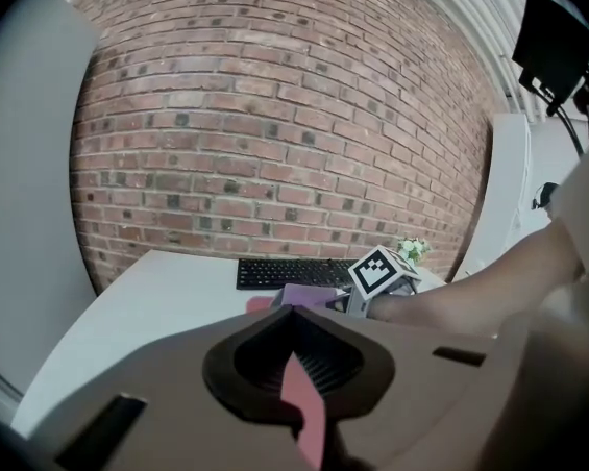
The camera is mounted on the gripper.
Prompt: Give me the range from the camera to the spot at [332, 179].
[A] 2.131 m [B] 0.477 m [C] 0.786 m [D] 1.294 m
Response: [B] 0.477 m

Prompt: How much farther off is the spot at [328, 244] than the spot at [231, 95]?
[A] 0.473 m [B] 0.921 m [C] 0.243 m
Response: [C] 0.243 m

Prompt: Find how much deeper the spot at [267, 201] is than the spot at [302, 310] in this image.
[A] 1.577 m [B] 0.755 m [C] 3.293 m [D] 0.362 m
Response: [D] 0.362 m

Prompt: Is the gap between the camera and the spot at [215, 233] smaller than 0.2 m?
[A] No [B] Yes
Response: [A] No

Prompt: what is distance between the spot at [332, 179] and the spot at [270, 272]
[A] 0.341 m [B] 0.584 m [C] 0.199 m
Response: [A] 0.341 m

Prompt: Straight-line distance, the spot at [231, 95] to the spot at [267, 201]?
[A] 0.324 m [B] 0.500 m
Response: [A] 0.324 m

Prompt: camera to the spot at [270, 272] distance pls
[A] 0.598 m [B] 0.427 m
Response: [B] 0.427 m

